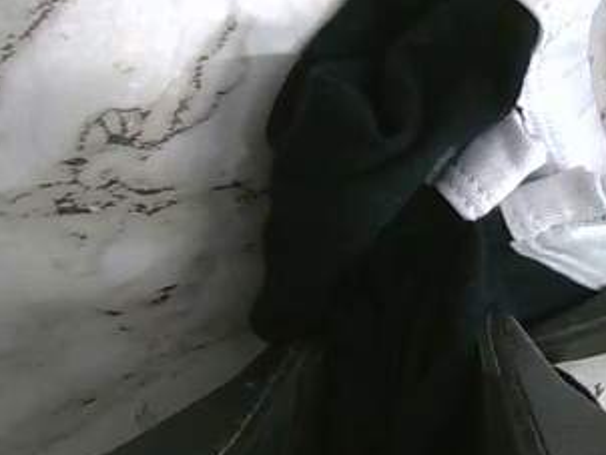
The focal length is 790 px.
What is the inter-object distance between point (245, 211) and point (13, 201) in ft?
0.120

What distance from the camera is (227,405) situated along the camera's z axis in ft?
0.322

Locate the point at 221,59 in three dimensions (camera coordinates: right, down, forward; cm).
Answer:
(-1.1, -2.4, 11.6)

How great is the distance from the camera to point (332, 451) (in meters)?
0.129

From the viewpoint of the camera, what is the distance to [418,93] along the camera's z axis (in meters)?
0.120

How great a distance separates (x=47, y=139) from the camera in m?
0.106

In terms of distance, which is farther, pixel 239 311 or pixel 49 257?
pixel 239 311

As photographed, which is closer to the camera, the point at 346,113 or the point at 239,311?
the point at 346,113

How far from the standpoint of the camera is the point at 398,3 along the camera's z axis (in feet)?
0.414

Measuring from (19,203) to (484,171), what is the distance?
2.84 inches

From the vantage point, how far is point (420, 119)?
121 mm

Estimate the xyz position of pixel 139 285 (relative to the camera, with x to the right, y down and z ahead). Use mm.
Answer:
(-24, 9, 124)

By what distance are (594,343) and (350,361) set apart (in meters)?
0.084

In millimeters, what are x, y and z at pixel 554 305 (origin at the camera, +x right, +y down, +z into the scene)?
(54, 17, 164)

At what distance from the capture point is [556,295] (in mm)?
162

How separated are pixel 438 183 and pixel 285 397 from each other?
1.98 inches

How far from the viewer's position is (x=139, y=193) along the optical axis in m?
0.117

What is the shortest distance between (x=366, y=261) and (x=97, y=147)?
0.152 feet

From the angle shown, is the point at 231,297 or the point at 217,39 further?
the point at 231,297

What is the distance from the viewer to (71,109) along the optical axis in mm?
106
